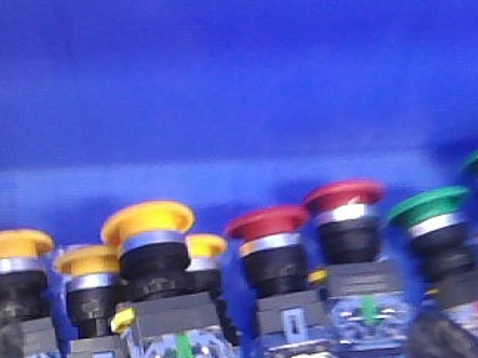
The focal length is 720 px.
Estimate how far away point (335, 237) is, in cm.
32.3
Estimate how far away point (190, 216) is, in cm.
29.7
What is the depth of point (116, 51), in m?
0.28
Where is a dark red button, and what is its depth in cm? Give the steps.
Position in the image: (284, 218)
Opposite edges: (225, 231), (306, 214)
Span in the image = √((306 − 225)² + (231 − 214)²) = 83 px
Real span ≈ 3.7 cm
Depth = focal length × real span ÷ span in the image = 720 × 3.7 ÷ 83 = 32.1 cm
